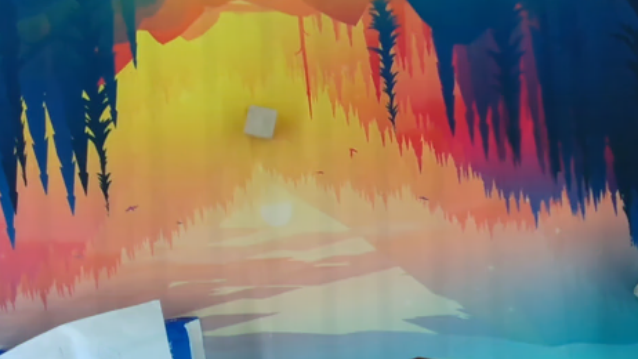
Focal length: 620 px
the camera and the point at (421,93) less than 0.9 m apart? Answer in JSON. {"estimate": true}
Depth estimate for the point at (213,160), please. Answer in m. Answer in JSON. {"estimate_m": 0.451}
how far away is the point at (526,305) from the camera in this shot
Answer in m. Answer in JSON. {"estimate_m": 0.448}
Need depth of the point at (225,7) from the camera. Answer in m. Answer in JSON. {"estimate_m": 0.453}
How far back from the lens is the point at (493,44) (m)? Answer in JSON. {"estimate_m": 0.451}
